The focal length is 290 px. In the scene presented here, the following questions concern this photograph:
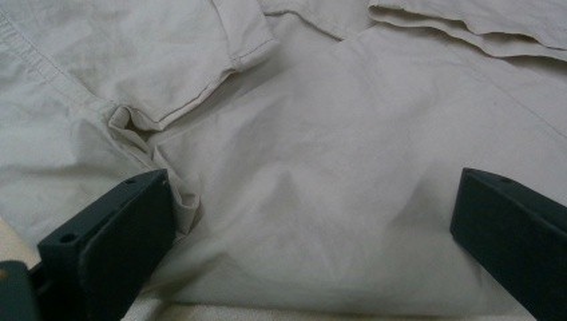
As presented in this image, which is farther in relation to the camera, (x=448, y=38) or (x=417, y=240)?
(x=448, y=38)

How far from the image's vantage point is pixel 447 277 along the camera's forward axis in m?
0.078

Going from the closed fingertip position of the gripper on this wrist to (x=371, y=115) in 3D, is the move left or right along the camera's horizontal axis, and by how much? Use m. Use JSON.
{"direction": "right", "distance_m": 0.020}

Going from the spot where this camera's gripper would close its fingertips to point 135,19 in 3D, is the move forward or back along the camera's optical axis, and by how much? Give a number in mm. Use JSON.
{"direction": "forward", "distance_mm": 21}

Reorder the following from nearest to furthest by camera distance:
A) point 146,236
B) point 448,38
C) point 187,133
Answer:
1. point 146,236
2. point 187,133
3. point 448,38

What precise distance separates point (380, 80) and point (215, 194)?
71 millimetres

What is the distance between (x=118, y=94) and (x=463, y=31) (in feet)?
0.493

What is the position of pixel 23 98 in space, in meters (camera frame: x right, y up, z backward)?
(-0.086, 0.020, -0.094)

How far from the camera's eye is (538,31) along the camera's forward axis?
0.135 meters

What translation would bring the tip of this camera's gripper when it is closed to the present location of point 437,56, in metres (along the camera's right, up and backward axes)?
(0.059, 0.054, -0.014)

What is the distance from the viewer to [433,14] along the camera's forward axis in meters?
0.137

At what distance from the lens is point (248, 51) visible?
10.2 cm

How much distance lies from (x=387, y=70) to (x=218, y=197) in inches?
3.05

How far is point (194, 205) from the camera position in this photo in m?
0.085

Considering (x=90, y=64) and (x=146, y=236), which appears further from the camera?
(x=90, y=64)

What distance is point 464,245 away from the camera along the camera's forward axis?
79 mm

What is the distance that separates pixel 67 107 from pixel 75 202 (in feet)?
0.107

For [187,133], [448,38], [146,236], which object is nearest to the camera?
[146,236]

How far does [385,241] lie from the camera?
8.1 centimetres

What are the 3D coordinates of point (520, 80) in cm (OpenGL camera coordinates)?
(10.2, 3.4, -12.3)

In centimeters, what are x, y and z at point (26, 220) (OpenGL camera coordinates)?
(-7.2, -1.7, -8.1)

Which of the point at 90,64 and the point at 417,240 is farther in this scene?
the point at 90,64

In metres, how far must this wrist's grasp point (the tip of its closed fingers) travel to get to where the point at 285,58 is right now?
0.049

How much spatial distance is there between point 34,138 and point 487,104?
6.44 inches

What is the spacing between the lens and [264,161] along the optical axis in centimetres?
9.3

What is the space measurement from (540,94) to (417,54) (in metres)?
0.052

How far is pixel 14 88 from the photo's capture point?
0.097m
